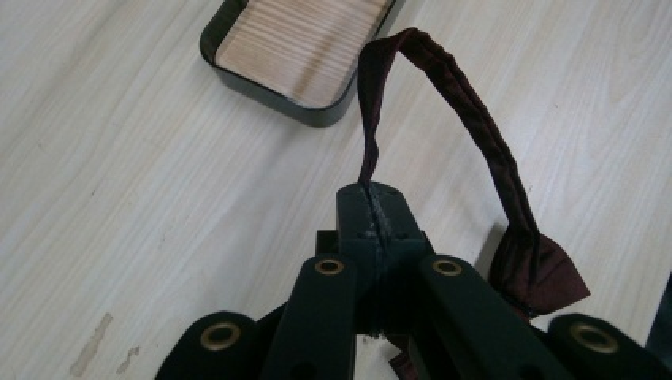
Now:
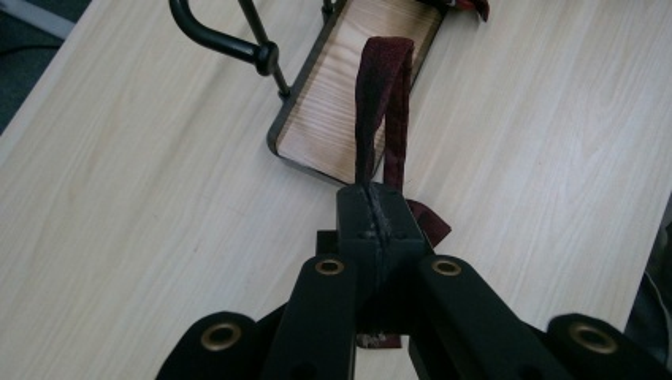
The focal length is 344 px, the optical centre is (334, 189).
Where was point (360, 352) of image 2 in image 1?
hidden
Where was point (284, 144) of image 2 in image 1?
[226, 58]
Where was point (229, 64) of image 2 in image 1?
out of view
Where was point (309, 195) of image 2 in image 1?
[256, 128]
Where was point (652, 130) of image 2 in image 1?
out of view
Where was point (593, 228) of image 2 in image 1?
[619, 190]
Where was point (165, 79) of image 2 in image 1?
out of view
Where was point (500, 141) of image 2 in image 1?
[507, 76]
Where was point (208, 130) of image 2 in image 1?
[126, 37]
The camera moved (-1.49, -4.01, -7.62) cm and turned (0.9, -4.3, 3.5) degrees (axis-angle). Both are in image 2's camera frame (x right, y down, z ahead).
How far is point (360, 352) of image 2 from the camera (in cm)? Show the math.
Same point in image 1: hidden, so can't triangulate
Depth ≈ 27.7 cm
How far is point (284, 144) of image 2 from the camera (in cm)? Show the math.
Same point in image 1: (226, 58)
Lens distortion: small
Without the rotation = (226, 58) rotated by (-0.9, 4.3, -3.5) degrees = (247, 73)
Parallax in y = 73 - 144 = -71 px
Pixels from centre = 73 - 189 = -116 px
Depth = (focal length * move down - pixels from centre * move ahead) / parallax = (344 * (-4.01) - (-116) * (-7.62)) / (-71) = (-1379.44 - 883.92) / (-71) = -2263.36 / (-71) = 31.9 cm
